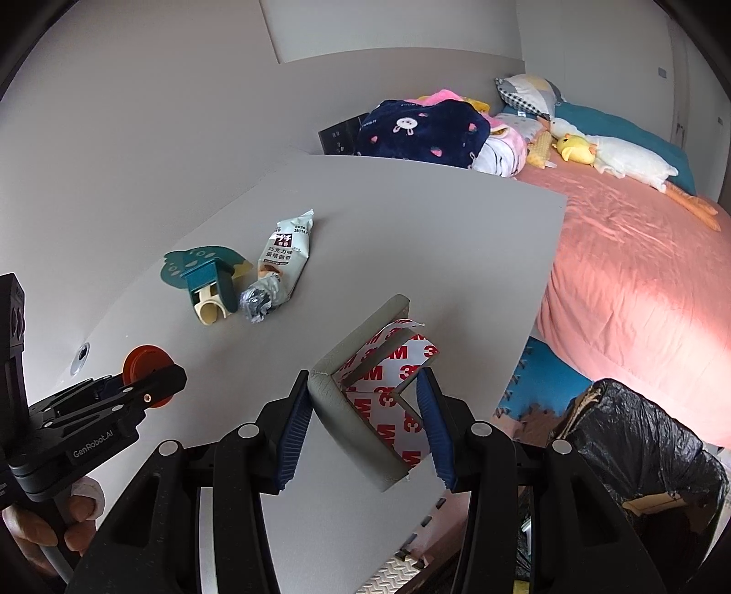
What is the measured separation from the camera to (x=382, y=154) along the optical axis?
1.694 feet

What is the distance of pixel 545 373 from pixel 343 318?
36.83 inches

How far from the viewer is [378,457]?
8.8cm

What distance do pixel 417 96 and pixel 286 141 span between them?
0.520 meters

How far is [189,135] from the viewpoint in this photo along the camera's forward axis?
0.324m

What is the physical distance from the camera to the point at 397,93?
629 mm

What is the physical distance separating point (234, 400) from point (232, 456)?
0.137 meters

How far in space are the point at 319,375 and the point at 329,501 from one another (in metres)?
0.086

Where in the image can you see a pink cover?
(640,274)

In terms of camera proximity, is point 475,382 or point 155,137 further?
point 155,137

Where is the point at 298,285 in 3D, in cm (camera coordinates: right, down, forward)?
(-6.1, -2.0, 24.7)

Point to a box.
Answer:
(640, 457)

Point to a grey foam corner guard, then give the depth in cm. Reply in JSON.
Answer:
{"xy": [361, 389], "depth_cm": 10.9}

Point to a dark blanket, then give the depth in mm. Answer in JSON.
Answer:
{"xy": [421, 133], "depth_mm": 461}

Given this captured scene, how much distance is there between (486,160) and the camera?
1.865ft

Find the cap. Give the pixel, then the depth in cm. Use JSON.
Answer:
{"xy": [144, 363], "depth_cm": 14.0}

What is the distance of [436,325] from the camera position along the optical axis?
19.1 centimetres

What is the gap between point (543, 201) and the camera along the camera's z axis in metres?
0.265

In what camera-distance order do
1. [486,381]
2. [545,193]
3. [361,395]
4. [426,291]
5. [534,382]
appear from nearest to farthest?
[361,395], [486,381], [426,291], [545,193], [534,382]

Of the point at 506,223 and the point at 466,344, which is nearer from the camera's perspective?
the point at 466,344

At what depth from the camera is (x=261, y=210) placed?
379 millimetres

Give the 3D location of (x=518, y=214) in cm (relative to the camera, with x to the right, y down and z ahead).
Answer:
(16.2, -9.9, 25.5)
